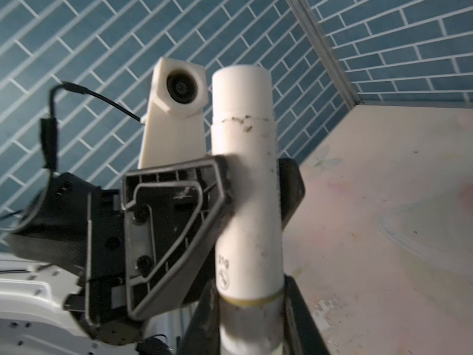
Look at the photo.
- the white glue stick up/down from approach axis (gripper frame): Up: 1.8cm.
